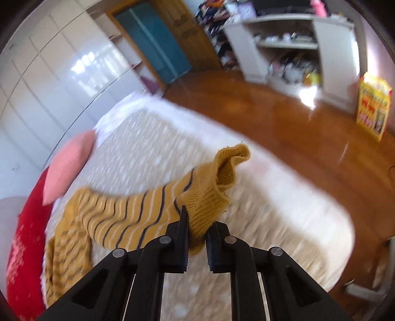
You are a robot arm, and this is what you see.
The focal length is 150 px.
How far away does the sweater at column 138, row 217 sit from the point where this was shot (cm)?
23.4
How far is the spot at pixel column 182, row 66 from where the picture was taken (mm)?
2658
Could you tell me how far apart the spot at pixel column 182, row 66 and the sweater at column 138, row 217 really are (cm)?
333.0
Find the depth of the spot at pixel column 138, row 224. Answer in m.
0.221
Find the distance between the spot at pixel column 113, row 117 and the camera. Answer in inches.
33.7
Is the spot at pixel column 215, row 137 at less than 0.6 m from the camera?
Yes.
